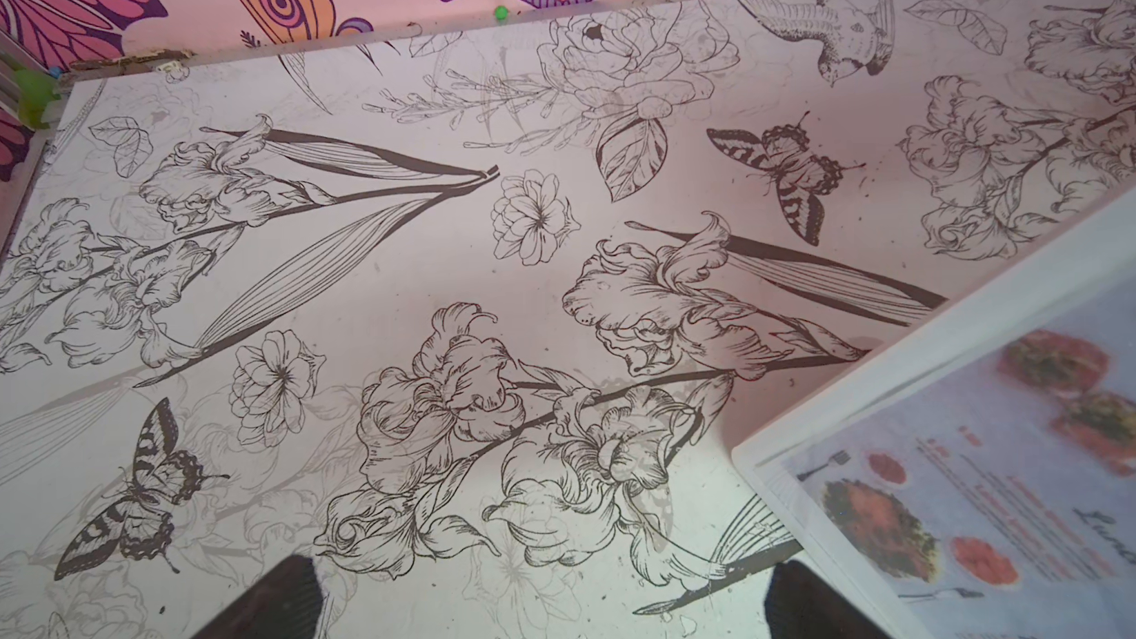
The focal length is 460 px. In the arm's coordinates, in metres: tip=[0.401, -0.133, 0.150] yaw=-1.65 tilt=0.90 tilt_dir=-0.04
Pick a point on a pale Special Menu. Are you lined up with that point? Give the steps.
Pale Special Menu: at (1029, 493)
Going straight down, the gripper lands at: (561, 566)
Offset right in the picture ~ 0.138 m
Offset up in the picture ~ 0.019 m
Picture right, in the arm's axes = (cos(yaw), sin(yaw)) = (cos(-1.65), sin(-1.65)) = (-0.079, -0.997)
Picture up, in the arm's axes = (-sin(yaw), cos(yaw)) = (0.997, -0.079)
Move = offset right * picture right + offset up * picture up = 0.138 * (-0.079, -0.997) + 0.019 * (0.997, -0.079) = (0.008, -0.139) m
Target = tip + move = (0.401, -0.133) + (0.008, -0.139) = (0.409, -0.272) m
Distance to move = sqrt(0.008**2 + (-0.139)**2) = 0.139 m
Lined up (within 0.02 m)? 0.139 >= 0.02, so no
